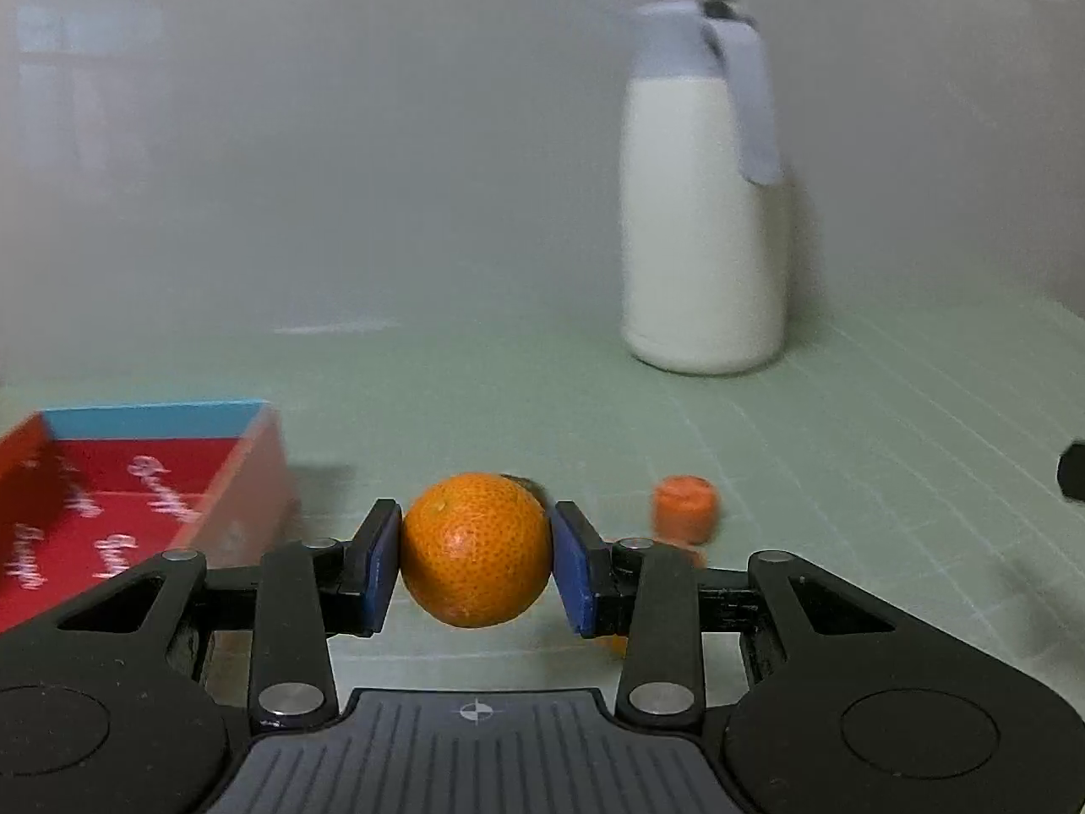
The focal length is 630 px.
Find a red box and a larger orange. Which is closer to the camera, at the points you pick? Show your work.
Red box: at (85, 491), depth ≈ 33.8 cm
Larger orange: at (475, 538), depth ≈ 12.8 cm
Depths: 12.8 < 33.8
Answer: larger orange
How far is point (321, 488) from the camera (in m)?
0.348
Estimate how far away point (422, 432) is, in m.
0.401
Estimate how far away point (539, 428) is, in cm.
39.4
